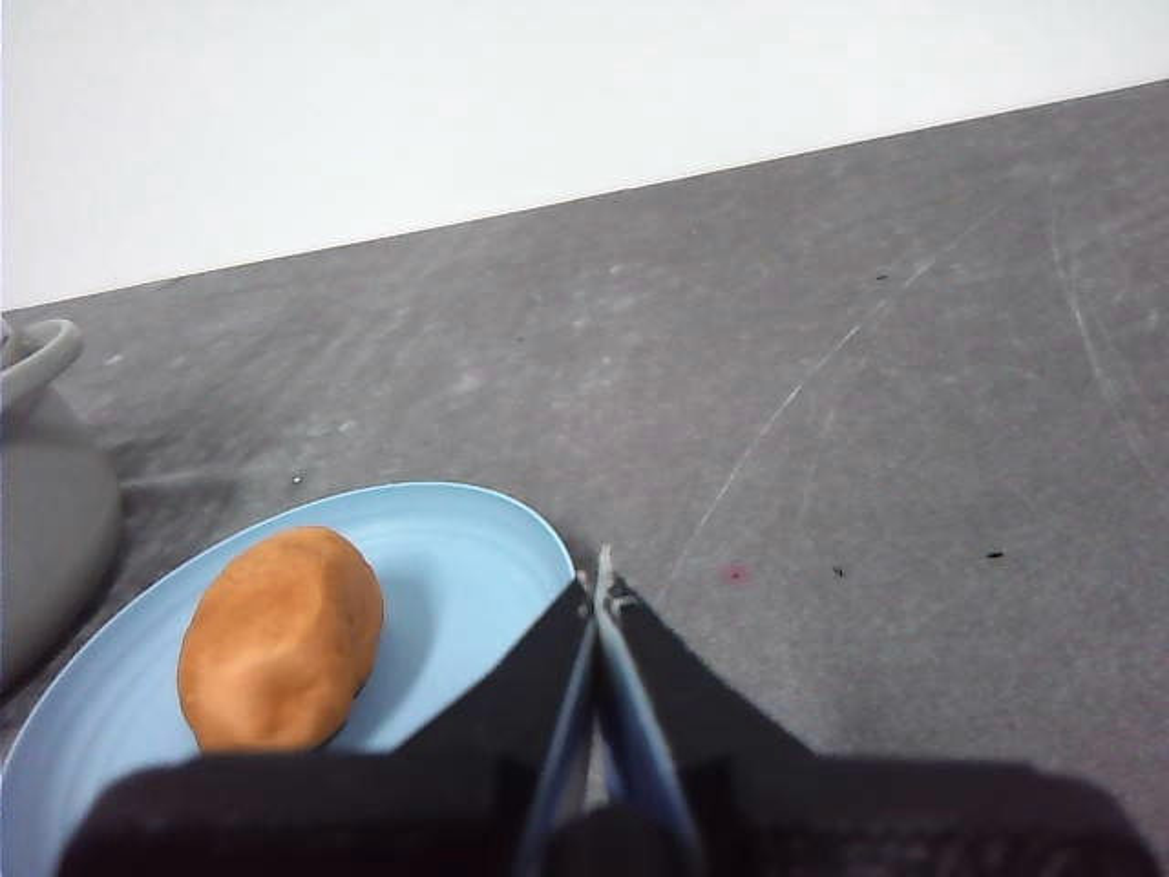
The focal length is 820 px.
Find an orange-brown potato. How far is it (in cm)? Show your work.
Location: (278, 653)
Edges: (185, 638), (377, 638)
Size in the image = 377 − 185 = 192 px
Physical size ≈ 6.1 cm
Depth = focal length × physical size / size in the image = 820 × 6.1 / 192 = 26.1 cm
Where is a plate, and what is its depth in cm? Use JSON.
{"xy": [468, 565], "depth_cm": 34.0}
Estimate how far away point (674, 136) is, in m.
0.727
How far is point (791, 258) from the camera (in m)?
0.536
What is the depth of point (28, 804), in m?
0.267
